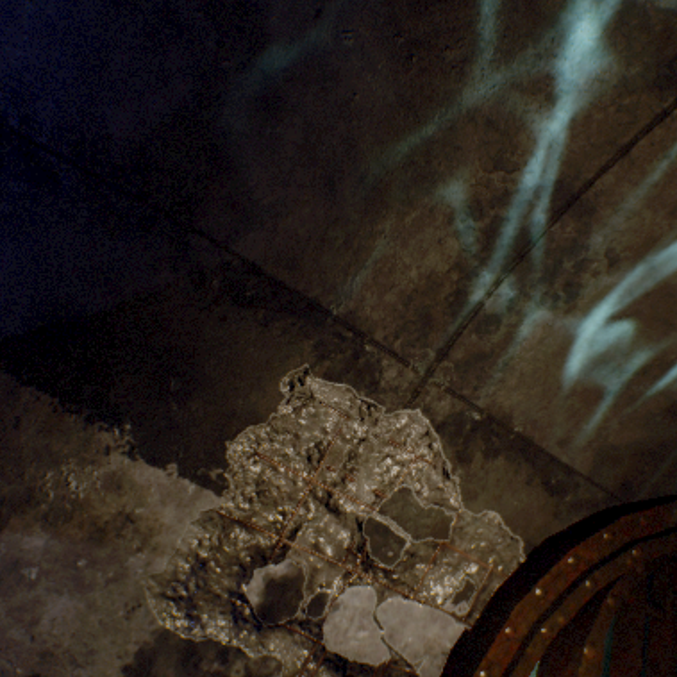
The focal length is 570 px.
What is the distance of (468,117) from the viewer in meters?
2.37

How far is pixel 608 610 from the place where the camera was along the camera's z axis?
2777 mm

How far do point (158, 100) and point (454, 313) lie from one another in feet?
5.10

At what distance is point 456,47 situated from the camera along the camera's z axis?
88.2 inches

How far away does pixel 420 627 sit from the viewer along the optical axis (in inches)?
114

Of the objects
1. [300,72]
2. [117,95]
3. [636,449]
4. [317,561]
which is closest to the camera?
[300,72]

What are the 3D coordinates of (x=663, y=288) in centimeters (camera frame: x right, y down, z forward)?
(156, -23, 267)

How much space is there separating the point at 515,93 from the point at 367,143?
612mm

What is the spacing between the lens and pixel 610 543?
9.74 feet

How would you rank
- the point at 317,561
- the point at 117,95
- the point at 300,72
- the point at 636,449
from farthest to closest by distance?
the point at 636,449 → the point at 317,561 → the point at 117,95 → the point at 300,72

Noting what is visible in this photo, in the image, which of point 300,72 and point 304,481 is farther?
point 304,481

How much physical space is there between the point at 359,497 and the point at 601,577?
1406 millimetres

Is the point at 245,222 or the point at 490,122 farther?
the point at 245,222

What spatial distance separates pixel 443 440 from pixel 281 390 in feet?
2.89

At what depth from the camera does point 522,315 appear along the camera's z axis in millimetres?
2761

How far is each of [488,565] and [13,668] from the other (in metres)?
2.27

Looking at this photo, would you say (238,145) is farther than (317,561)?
No

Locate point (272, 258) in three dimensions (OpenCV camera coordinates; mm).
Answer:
(-280, -340, 2578)

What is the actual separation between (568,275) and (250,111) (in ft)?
5.18

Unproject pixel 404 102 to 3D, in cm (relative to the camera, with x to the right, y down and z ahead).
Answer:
(27, -92, 236)

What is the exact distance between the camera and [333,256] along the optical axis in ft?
8.55

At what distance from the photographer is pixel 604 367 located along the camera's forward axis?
2.88 m

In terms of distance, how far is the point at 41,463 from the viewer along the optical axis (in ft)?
8.02
